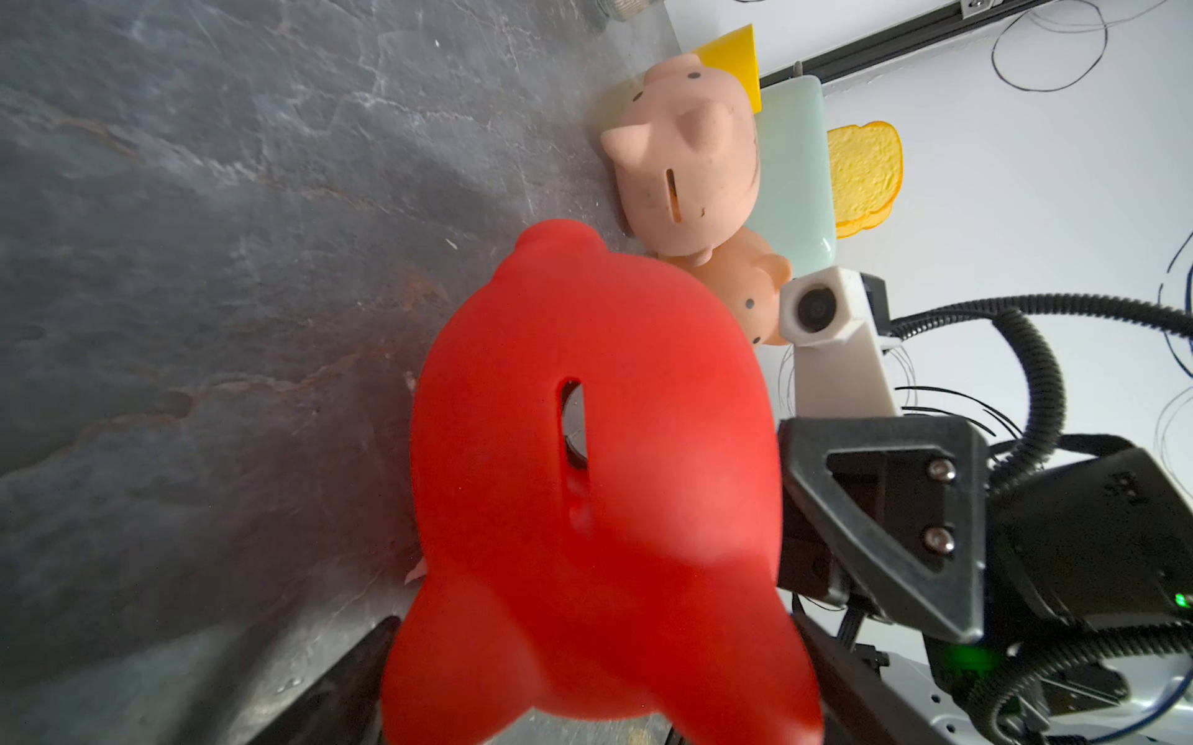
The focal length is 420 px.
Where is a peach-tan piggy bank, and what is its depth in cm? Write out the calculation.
Position in the image: (681, 148)
Opposite edges: (618, 183), (756, 137)
Span in the image = √((756 - 618)² + (183 - 137)²) = 145 px
True span ≈ 9.2 cm
Distance from the camera = focal length × true span / span in the image = 420 × 9.2 / 145 = 26.6 cm
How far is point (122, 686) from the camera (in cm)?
7.3
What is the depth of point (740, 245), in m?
0.339
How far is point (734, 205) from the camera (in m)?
0.279
